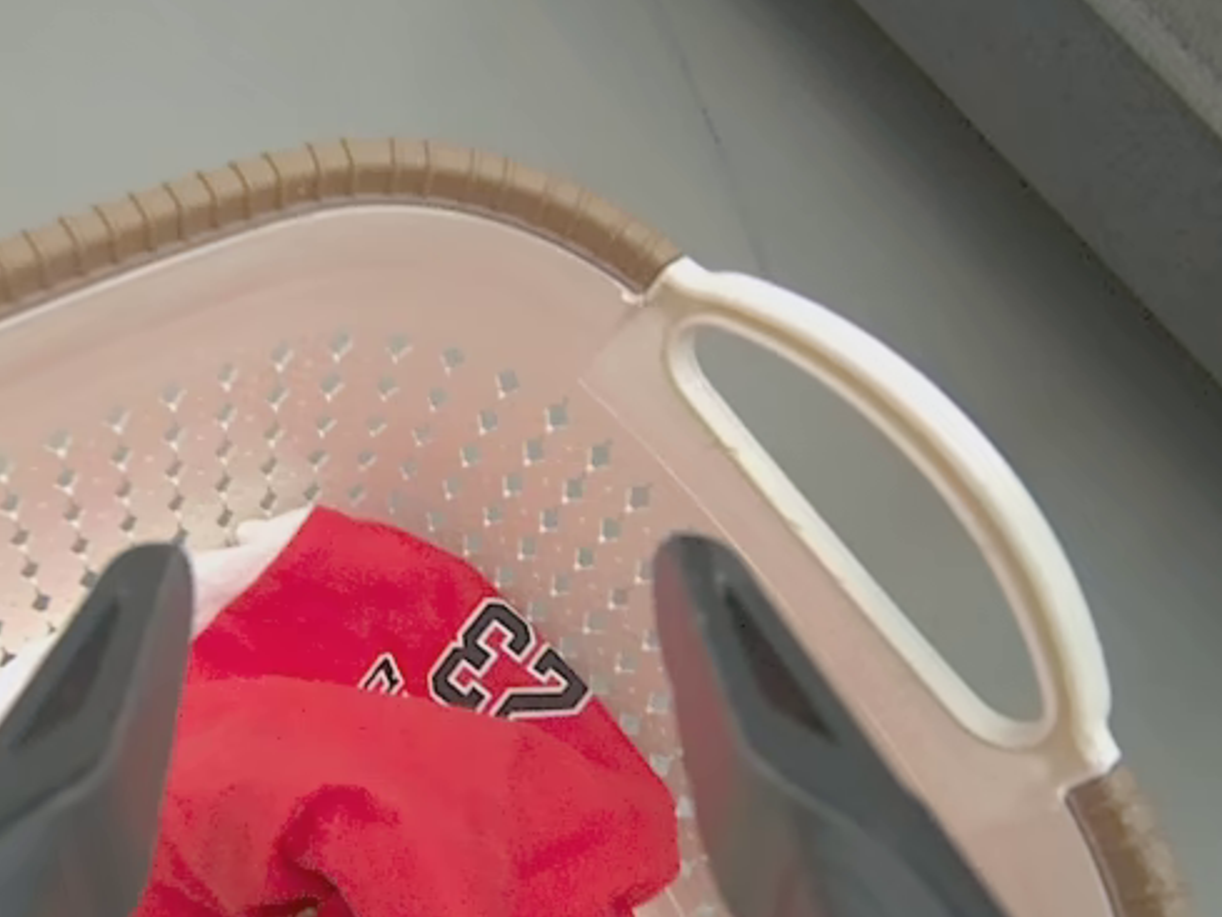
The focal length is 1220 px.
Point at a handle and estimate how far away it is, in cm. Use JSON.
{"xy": [708, 298], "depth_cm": 22.2}
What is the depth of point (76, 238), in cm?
21.1
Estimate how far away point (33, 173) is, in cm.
41.3
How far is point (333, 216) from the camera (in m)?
0.234
